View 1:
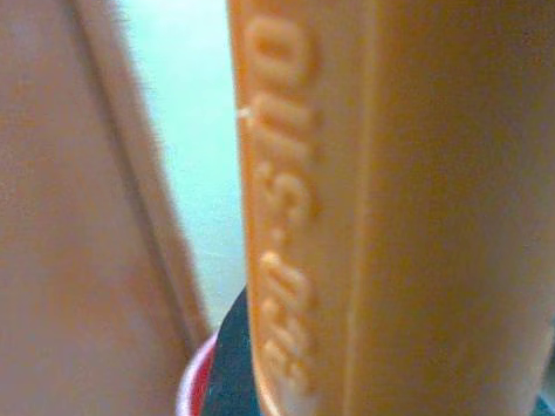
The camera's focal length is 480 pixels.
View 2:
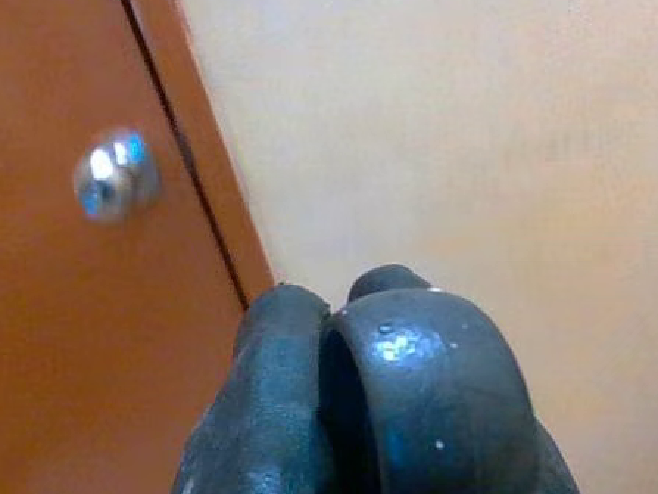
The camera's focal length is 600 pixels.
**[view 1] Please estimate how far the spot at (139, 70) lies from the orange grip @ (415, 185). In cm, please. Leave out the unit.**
49

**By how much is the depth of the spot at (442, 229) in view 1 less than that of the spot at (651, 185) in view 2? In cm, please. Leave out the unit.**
41

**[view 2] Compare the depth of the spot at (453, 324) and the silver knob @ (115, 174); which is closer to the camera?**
spot at (453, 324)

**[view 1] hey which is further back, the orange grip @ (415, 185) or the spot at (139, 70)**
spot at (139, 70)

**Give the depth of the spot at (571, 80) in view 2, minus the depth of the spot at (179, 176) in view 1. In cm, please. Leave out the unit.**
-14

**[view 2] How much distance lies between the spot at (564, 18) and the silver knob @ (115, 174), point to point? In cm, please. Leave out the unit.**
40

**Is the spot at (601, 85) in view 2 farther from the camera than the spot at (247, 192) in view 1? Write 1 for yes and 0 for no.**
1

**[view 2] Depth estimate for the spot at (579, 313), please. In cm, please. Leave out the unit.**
51

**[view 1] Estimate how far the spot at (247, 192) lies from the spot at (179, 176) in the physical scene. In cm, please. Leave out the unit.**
53

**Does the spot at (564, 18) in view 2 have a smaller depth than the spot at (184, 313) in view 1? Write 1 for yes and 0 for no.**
1

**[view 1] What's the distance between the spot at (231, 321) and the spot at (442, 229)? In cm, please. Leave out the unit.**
5

